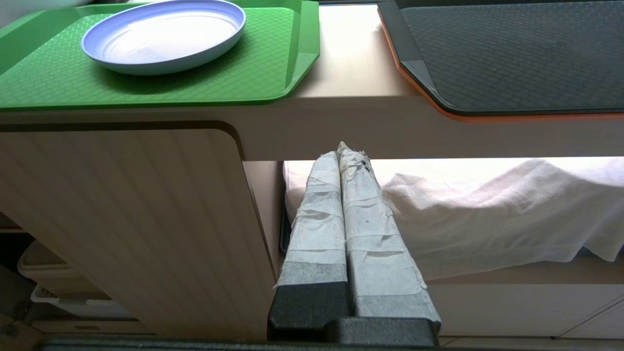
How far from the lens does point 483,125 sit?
0.34 metres

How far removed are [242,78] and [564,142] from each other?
0.37 metres

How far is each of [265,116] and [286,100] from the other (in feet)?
0.11

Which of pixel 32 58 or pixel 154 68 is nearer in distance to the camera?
pixel 154 68

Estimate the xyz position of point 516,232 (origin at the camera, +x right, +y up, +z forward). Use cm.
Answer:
(41.7, -11.3, 64.6)

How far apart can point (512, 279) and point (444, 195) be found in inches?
10.75

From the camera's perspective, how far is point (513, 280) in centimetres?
68.4

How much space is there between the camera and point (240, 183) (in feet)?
1.38

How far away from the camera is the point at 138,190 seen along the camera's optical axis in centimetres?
43.8

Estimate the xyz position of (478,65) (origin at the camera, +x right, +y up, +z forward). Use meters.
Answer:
(0.177, 0.122, 0.339)

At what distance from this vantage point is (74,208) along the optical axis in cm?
47.3

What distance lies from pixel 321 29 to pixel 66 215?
48.2cm

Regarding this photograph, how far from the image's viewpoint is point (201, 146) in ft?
1.21

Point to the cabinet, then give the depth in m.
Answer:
(121, 220), 0.494 m

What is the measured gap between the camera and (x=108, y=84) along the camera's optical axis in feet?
1.15

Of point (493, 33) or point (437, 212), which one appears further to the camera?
point (437, 212)

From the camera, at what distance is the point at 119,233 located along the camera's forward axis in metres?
0.53

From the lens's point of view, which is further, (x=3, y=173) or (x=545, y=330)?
(x=545, y=330)
